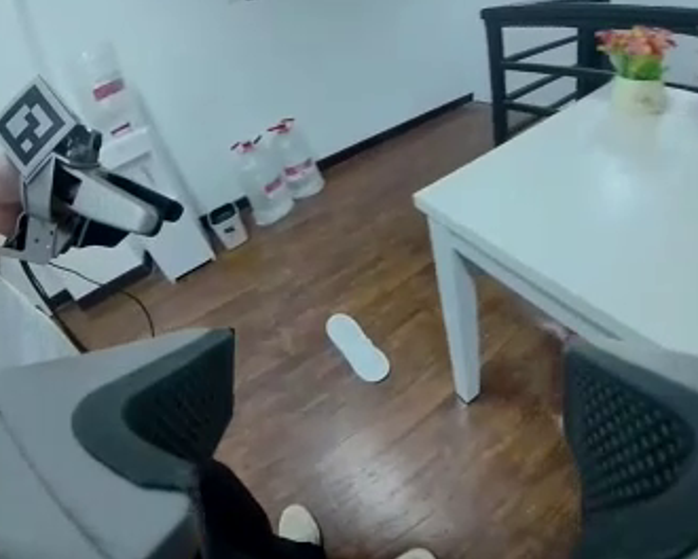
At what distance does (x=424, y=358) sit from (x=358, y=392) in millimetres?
270

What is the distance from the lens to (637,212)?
345 millimetres

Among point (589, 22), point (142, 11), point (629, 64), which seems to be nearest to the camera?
point (629, 64)

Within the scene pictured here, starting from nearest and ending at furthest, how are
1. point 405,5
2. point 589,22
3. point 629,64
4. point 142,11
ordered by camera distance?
1. point 629,64
2. point 589,22
3. point 142,11
4. point 405,5

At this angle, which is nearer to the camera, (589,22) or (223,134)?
(589,22)

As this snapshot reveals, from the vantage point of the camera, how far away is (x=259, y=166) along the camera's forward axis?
2.064 m

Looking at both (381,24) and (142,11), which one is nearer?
(142,11)

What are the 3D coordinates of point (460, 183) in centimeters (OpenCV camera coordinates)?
(20.5, -17.3, 54.7)

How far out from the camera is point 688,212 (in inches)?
11.86

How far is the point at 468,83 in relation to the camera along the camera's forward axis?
2785mm

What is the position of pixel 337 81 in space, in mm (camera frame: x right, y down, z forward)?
(-142, -1563, 2242)

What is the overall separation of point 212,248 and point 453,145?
6.707ft

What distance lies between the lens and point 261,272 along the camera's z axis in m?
1.873

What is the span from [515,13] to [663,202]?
1.107m

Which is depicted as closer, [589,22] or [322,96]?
[589,22]

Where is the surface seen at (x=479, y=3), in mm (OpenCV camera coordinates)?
(1273, -2769, 2254)

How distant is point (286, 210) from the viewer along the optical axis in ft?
7.480

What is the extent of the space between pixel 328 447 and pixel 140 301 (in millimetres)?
1563

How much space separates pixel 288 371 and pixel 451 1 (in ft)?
10.790

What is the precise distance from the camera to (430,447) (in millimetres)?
997

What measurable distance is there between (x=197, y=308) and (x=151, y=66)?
152.7 cm

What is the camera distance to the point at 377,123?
2.622 meters

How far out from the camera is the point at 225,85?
1914 mm
